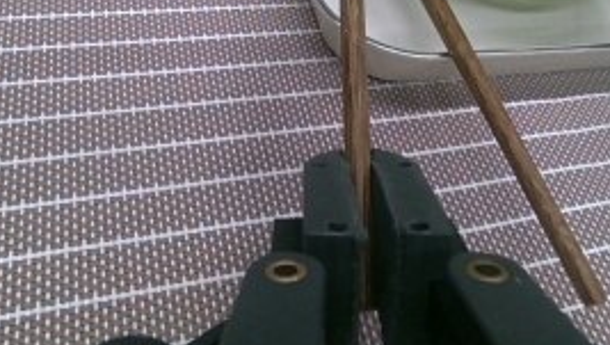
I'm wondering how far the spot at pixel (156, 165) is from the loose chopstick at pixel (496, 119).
8.4 centimeters
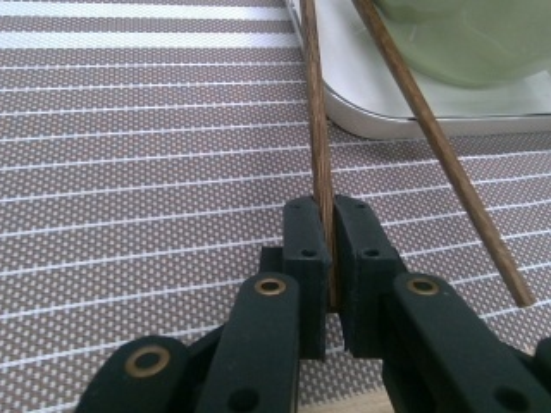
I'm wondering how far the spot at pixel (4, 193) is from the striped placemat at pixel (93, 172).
2.7 centimeters
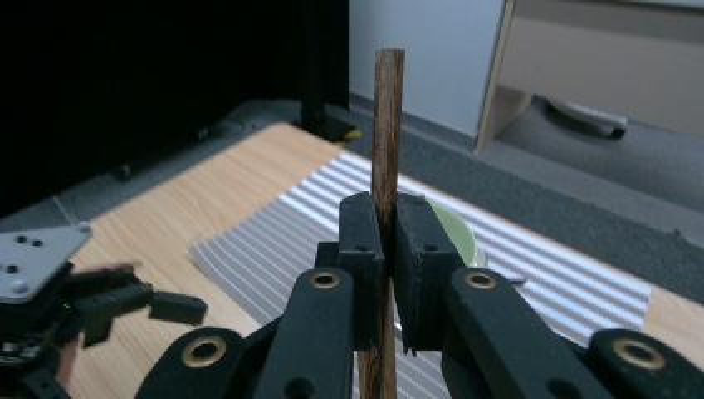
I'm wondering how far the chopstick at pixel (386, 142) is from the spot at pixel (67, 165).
165.5 centimeters
